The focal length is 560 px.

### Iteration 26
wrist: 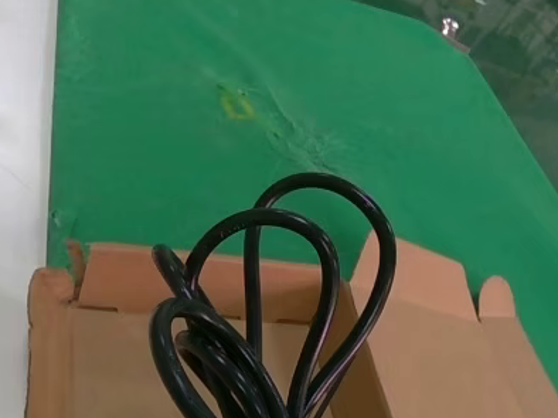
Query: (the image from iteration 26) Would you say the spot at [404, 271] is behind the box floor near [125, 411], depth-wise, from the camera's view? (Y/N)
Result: Y

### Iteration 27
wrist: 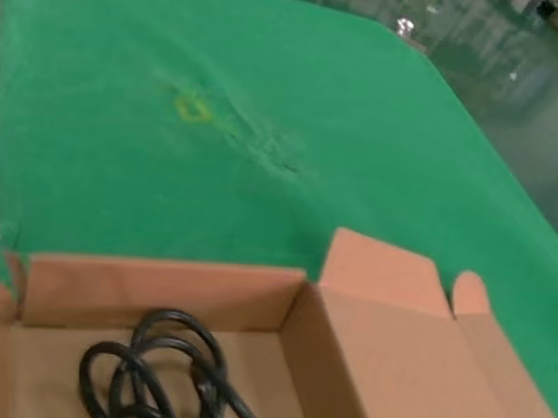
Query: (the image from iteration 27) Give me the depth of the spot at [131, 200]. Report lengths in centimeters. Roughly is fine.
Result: 42
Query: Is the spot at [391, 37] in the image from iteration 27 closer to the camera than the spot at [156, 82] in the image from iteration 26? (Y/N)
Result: N
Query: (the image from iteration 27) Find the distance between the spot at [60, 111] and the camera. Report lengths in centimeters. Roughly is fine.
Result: 45
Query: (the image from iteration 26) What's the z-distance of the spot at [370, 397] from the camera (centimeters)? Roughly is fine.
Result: 35
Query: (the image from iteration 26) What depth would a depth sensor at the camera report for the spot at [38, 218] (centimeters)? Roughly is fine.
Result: 39
